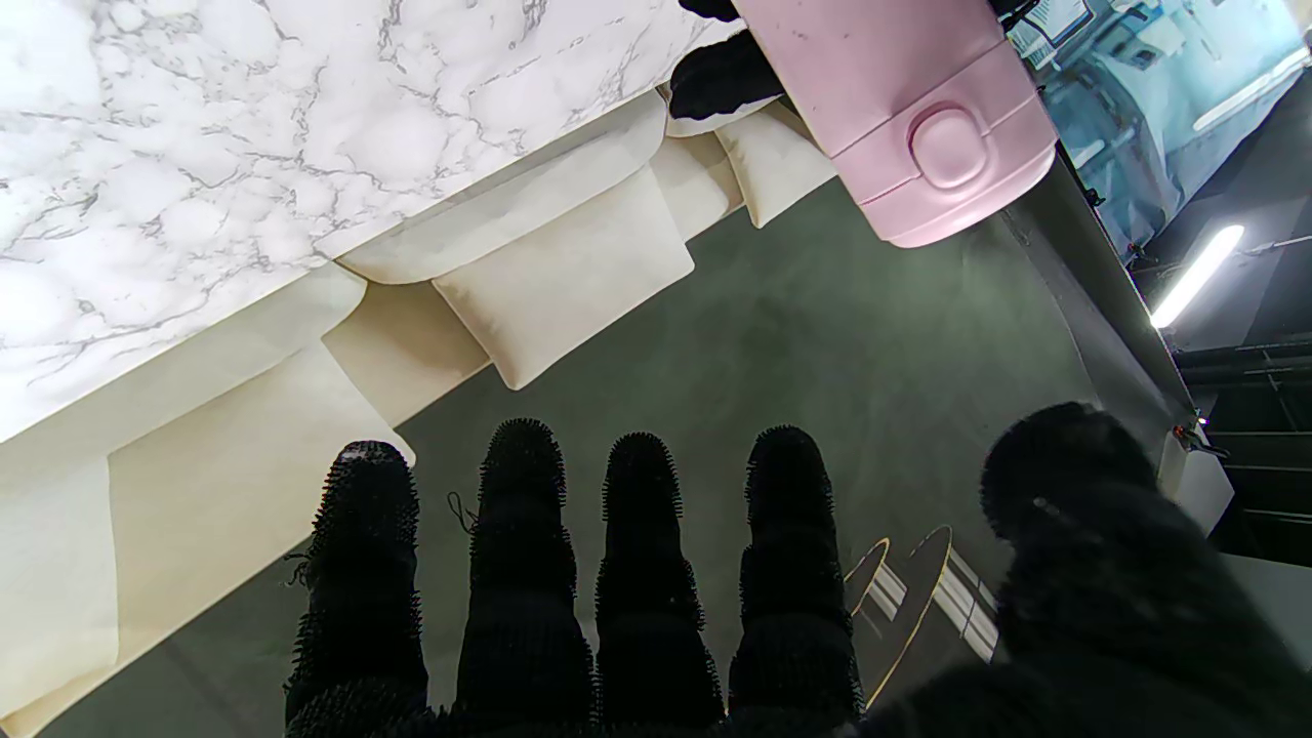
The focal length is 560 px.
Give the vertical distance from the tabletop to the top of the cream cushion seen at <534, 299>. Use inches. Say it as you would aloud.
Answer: six inches
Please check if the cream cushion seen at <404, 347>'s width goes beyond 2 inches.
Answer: yes
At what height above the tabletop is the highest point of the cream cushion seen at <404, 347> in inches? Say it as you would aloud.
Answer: four inches
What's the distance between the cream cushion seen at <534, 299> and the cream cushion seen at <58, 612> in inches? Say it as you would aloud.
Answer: eighteen inches
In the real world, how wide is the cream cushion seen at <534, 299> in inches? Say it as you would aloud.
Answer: five inches
